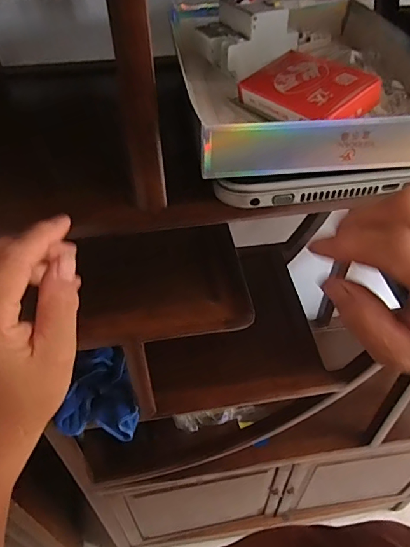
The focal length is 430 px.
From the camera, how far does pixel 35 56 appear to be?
639 mm

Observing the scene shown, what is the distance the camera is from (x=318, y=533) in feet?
1.23

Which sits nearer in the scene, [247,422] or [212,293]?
[212,293]

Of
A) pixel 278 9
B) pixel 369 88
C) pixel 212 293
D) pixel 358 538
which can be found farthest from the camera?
pixel 212 293

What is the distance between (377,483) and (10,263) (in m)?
1.42

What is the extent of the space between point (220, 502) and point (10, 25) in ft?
3.94

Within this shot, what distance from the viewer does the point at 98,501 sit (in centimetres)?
90.8

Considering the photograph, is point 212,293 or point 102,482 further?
point 102,482

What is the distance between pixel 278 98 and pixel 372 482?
1315 millimetres

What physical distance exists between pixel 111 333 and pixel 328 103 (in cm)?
33.3

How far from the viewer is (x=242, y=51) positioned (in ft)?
1.52

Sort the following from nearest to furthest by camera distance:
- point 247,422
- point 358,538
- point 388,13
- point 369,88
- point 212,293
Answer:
point 358,538 < point 369,88 < point 212,293 < point 388,13 < point 247,422

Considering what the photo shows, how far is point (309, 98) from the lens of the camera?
37.8 cm

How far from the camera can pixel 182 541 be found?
46.92 inches

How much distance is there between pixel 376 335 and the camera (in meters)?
0.22

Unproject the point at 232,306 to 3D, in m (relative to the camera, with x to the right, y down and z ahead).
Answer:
(0.033, 0.042, 0.521)

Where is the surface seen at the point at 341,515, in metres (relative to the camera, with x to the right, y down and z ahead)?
(0.412, 0.735, 1.261)

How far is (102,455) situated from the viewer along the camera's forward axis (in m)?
0.83

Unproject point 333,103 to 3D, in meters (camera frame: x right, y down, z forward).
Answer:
(0.108, -0.141, 0.369)

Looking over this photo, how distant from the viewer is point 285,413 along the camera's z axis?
0.91 metres

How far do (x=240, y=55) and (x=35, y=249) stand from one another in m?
0.33

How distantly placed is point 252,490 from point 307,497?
0.24 meters
